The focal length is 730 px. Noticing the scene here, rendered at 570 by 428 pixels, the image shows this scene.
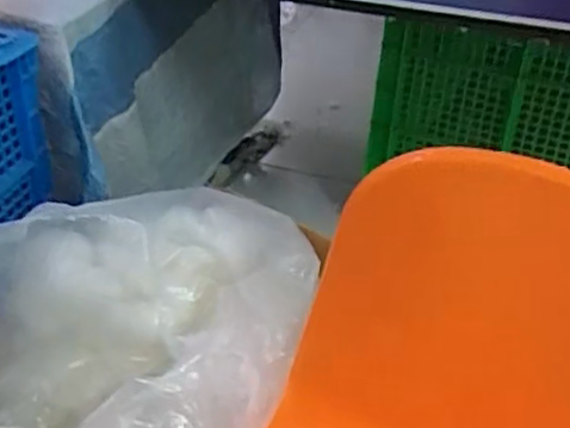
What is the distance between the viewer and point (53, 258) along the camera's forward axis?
0.73m

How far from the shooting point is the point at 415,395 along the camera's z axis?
603 mm

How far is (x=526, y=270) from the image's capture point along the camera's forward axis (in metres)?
0.52

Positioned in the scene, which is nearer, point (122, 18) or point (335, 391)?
point (335, 391)

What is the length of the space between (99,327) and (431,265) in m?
0.35

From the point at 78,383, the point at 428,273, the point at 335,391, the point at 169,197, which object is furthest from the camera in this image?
the point at 169,197

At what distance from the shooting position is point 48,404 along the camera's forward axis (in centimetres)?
66.2

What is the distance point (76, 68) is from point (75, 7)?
0.07 m

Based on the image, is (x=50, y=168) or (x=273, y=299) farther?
(x=50, y=168)

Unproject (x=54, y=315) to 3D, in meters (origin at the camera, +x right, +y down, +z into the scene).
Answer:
(-0.230, 0.101, 0.725)

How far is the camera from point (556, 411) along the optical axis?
1.780ft

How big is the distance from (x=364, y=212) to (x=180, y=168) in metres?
0.71

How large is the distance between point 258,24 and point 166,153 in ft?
0.84

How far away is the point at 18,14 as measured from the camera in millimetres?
812

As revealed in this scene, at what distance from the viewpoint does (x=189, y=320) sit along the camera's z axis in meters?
0.74

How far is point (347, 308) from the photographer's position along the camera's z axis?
0.62m

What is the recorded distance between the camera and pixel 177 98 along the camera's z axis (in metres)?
1.08

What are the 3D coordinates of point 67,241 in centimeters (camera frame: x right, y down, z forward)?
(-22.0, 2.8, 73.3)

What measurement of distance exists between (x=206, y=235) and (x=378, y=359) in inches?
10.23

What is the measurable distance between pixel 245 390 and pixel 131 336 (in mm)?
158

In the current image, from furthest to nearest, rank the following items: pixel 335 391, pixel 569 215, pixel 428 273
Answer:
pixel 335 391, pixel 428 273, pixel 569 215

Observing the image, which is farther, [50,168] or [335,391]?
[50,168]

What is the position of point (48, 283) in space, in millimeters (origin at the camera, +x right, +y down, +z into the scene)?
(-237, 69, 727)
